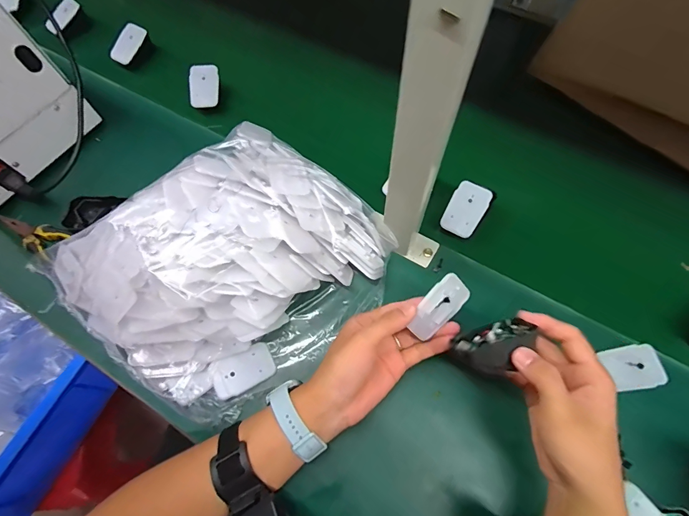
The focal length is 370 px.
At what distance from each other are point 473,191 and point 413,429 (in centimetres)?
29.5

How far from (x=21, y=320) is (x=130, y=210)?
0.411 meters

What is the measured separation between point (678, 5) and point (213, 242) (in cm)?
82.5

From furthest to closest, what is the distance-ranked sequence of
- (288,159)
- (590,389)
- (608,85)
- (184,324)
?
(608,85), (288,159), (184,324), (590,389)

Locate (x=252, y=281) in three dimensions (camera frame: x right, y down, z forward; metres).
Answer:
(-0.101, 0.026, 0.400)

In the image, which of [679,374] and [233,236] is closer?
[233,236]

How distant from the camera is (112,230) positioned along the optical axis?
39.0cm

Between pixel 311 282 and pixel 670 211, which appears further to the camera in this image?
pixel 670 211

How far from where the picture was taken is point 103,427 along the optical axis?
0.643 m

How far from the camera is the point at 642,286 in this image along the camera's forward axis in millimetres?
554

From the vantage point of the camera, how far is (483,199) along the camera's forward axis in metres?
0.464

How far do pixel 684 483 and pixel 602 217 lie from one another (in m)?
0.401

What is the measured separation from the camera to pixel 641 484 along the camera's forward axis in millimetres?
374

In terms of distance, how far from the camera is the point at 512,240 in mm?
718

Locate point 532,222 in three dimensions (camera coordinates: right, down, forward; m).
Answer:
(0.358, -0.067, 0.695)

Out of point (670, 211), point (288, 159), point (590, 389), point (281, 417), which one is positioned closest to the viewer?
point (590, 389)

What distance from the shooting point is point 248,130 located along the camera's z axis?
47.7 cm

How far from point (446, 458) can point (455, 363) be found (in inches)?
3.85

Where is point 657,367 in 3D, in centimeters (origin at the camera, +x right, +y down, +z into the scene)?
(34.0, 12.0, 39.7)

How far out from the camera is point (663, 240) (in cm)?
55.1

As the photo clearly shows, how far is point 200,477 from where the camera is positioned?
0.346 m

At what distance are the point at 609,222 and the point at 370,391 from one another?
521 millimetres
